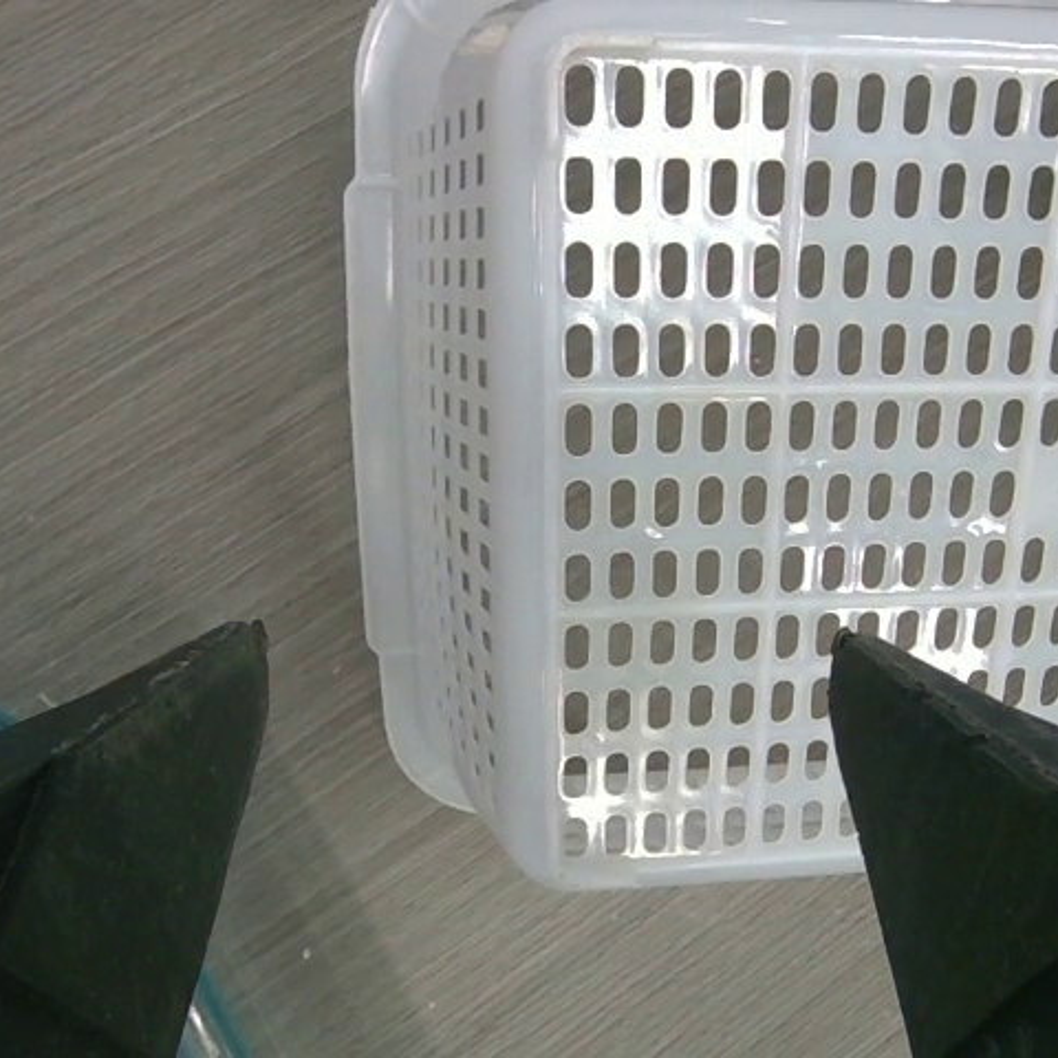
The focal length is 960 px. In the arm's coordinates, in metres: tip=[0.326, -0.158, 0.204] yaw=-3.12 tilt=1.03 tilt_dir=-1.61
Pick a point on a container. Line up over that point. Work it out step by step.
Container: at (992, 419)
Spot straight below the gripper: (499, 668)
Offset right in the picture ≈ 0.110 m
Offset up in the picture ≈ 0.056 m
Picture right, in the arm's axes = (cos(yaw), sin(yaw)) = (cos(-3.12), sin(-3.12)) = (-1.000, -0.022)
Picture up, in the arm's axes = (-sin(yaw), cos(yaw)) = (0.022, -1.000)
Move = offset right · picture right + offset up · picture up = 0.110 · (-1.000, -0.022) + 0.056 · (0.022, -1.000) = (-0.109, -0.058) m
New position = tip + move = (0.326, -0.158) + (-0.109, -0.058) = (0.217, -0.216) m
Length of the move = √((-0.109)² + (-0.058)²) = 0.123 m
Lined up to begin with (within 0.02 m)? 0.123 ≥ 0.02, so no
